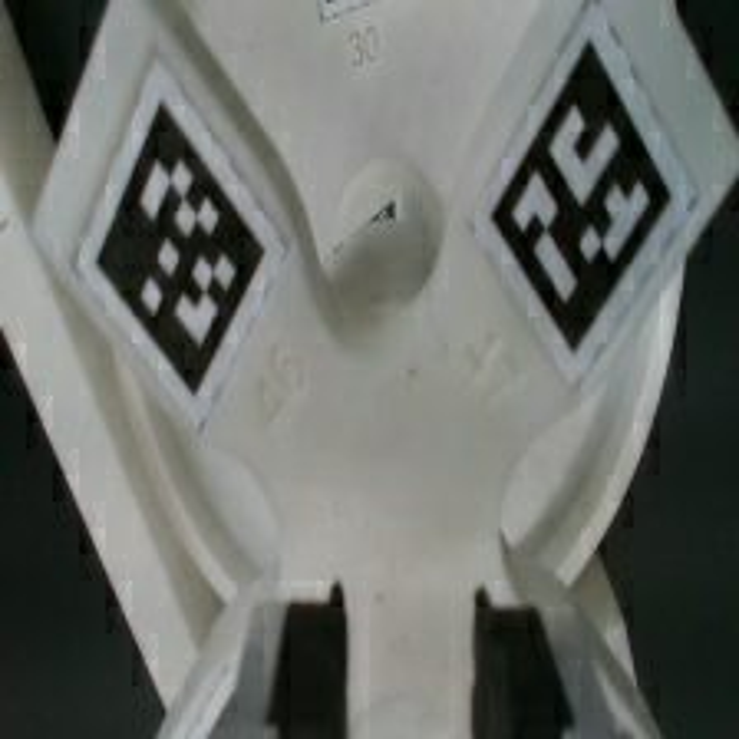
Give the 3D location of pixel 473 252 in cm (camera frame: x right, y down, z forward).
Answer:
(1.6, -1.0, 8.3)

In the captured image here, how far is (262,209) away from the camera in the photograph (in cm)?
8.3

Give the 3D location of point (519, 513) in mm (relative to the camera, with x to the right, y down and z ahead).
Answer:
(60, 35, 217)

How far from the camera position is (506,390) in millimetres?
88

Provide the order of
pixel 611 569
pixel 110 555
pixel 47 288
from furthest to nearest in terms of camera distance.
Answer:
1. pixel 611 569
2. pixel 110 555
3. pixel 47 288

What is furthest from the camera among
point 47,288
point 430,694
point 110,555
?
point 110,555

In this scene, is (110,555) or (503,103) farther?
(110,555)

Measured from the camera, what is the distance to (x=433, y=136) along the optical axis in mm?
187

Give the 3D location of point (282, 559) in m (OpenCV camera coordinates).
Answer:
(-0.017, 0.021, 0.097)

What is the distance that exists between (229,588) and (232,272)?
0.150 metres

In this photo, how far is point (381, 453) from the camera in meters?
0.091

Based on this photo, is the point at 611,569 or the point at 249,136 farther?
the point at 611,569

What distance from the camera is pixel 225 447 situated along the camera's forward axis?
9.2 cm

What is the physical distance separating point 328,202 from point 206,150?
11.3 centimetres

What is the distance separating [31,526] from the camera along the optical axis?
226 millimetres

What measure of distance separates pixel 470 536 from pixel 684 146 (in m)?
0.049

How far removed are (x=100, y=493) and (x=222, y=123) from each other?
0.476 ft

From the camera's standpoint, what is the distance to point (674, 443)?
21.3 cm

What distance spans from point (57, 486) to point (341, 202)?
0.462ft

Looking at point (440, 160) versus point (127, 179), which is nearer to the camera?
point (127, 179)

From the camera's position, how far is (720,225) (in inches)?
7.64

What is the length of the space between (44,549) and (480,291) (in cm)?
22.3

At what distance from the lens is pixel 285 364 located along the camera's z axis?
0.288 feet
